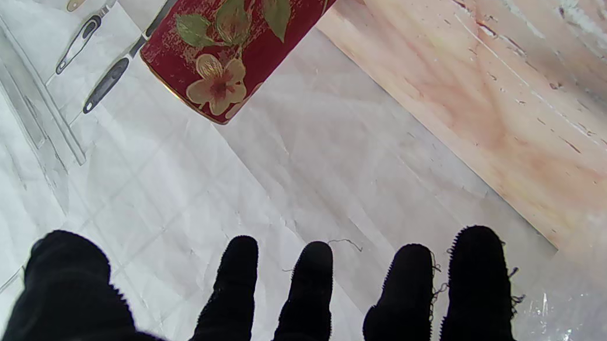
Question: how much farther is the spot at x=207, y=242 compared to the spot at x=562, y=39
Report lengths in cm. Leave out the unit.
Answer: 35.8

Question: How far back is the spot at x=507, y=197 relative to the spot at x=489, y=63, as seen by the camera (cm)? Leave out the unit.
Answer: 20.9

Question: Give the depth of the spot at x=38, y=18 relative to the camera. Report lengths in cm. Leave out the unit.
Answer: 66.2

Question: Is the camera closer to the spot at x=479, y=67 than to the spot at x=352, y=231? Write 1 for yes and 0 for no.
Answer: 1

